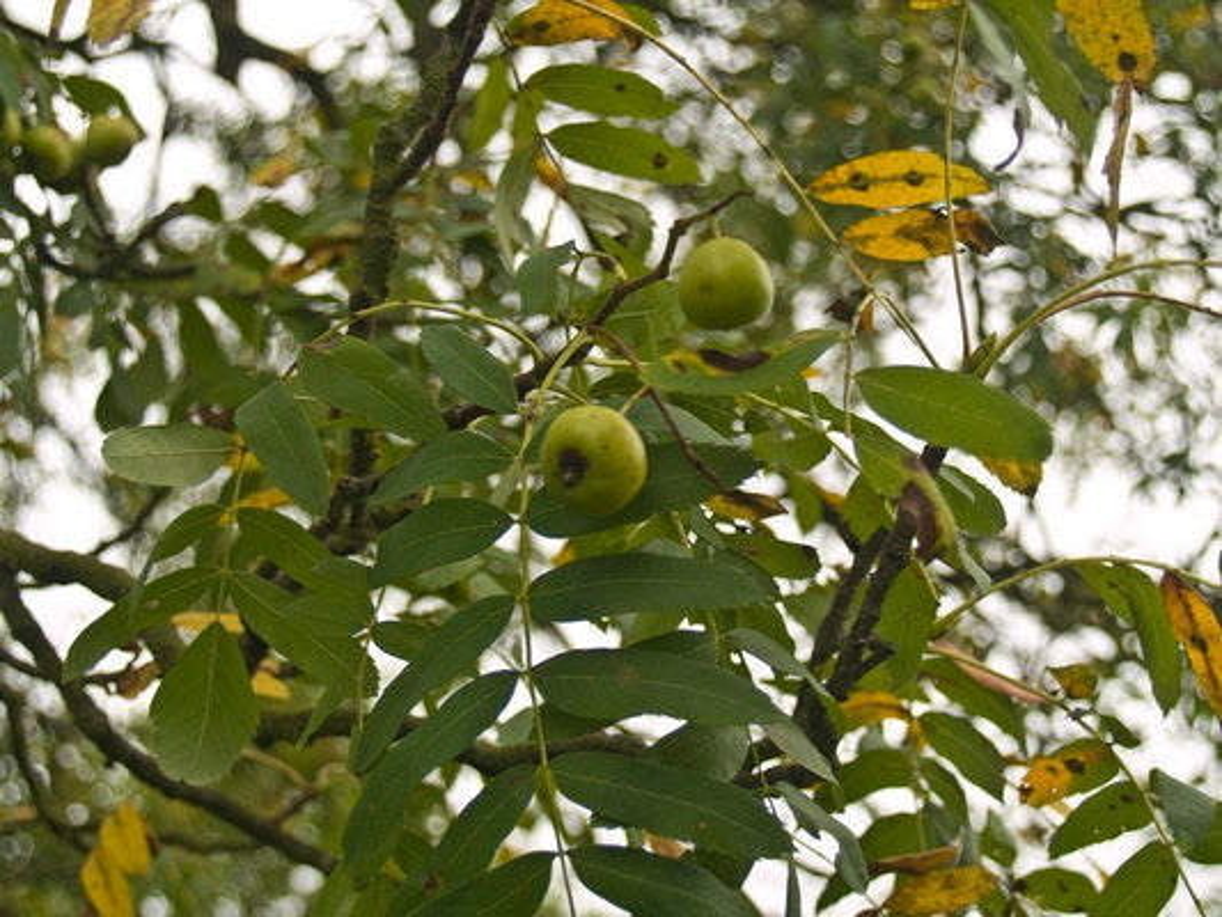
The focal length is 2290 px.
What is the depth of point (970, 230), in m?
0.594
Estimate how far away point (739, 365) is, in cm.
48.8
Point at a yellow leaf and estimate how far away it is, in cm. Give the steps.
Position in the image: (895, 179)
Endpoints: (808, 186), (982, 177)
Size in the image = √((982 - 808)² + (186 - 177)²) = 174 px
True size ≈ 4.6 cm
Depth = focal length · true size / size in the image = 2290 · 4.6 / 174 = 60.5 cm
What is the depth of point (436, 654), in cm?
50.5
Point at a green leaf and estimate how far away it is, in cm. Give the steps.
Position in the image: (649, 688)
Endpoints: (535, 672), (782, 714)
Size in the image = √((782 - 535)² + (714 - 672)²) = 251 px
True size ≈ 5.4 cm
Depth = focal length · true size / size in the image = 2290 · 5.4 / 251 = 49.3 cm
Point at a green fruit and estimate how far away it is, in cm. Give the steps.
Position in the image: (592, 459)
Endpoints: (569, 409), (615, 512)
Size in the image = √((615 - 569)² + (512 - 409)²) = 113 px
True size ≈ 2.4 cm
Depth = focal length · true size / size in the image = 2290 · 2.4 / 113 = 48.6 cm
